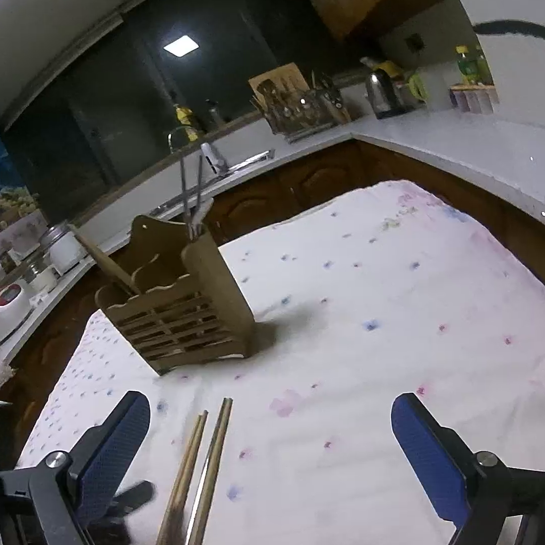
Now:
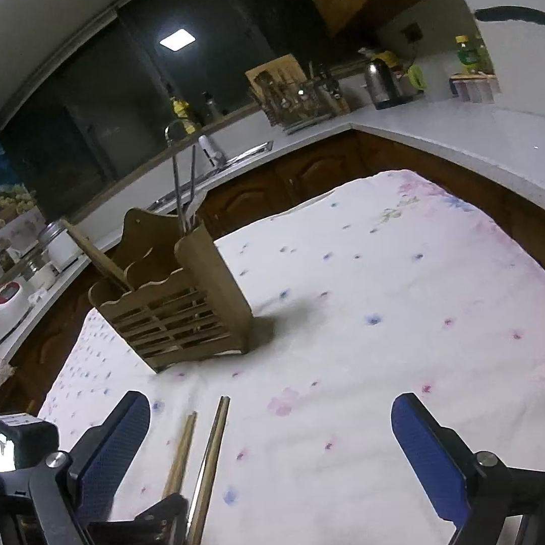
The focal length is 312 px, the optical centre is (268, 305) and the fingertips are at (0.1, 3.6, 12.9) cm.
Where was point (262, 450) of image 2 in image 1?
[264, 450]
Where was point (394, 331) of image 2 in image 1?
[393, 336]
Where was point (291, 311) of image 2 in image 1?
[292, 317]
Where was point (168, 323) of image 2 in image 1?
[172, 327]
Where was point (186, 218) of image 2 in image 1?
[192, 225]
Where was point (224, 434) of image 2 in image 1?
[226, 434]
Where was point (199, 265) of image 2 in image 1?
[204, 271]
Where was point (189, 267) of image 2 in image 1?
[195, 274]
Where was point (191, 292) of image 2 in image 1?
[196, 297]
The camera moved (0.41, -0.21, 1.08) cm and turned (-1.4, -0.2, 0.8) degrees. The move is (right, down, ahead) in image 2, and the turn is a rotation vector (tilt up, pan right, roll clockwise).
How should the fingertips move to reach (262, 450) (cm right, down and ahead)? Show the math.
In image 1: (264, 450)
Lens distortion: too large to triangulate
Depth ≈ 23.1 cm
Right of the camera ≈ -0.5 cm
Down from the camera ≈ 11.7 cm
From the fingertips = (right, down, depth) - fingertips = (-0.5, 11.7, 23.1) - (0.1, 3.6, 12.9) = (-0.6, 8.1, 10.2) cm
Between the fingers? no
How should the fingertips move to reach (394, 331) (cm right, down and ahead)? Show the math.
In image 1: (393, 336)
Lens distortion: small
Without the rotation = (393, 336) rotated by (1.4, 0.2, -0.8) degrees = (394, 327)
Shift in y = 327 - 331 = -4 px, too small to triangulate
Depth ≈ 26.2 cm
Right of the camera ≈ 11.3 cm
Down from the camera ≈ 2.3 cm
From the fingertips = (right, down, depth) - fingertips = (11.3, 2.3, 26.2) - (0.1, 3.6, 12.9) = (11.2, -1.3, 13.3) cm
Between the fingers? no
